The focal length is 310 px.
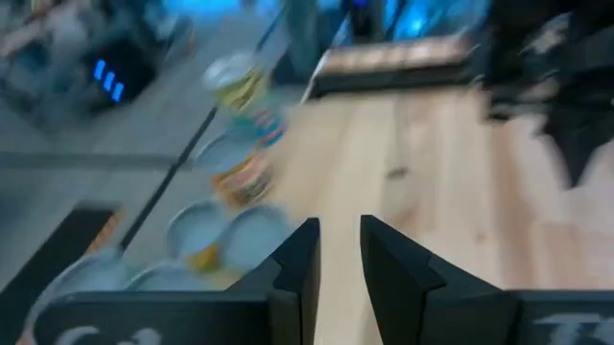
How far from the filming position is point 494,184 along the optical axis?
0.43 m

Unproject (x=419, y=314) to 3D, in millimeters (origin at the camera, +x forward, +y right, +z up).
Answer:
(61, 22, -27)

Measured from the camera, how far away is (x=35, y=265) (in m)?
1.65

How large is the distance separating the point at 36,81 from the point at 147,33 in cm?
110.0

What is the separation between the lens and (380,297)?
0.08 metres

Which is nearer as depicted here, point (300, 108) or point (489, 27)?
point (300, 108)

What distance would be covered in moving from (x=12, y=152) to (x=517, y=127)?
3.60 meters

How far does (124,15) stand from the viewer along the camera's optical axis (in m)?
2.98

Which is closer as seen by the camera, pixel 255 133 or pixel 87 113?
pixel 255 133

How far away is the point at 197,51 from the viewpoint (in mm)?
3206

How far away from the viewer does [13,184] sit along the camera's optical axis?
7.569 feet

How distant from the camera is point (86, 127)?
2.70 m

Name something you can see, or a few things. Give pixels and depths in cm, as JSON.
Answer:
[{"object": "cans", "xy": [230, 182], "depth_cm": 30.9}]

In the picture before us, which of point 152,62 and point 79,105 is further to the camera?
point 152,62

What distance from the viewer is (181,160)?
78.93 inches

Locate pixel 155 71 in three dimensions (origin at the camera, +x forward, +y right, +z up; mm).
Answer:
(3118, -1558, 1054)

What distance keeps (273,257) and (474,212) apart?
1.358ft

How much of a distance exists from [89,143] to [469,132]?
285.9 cm
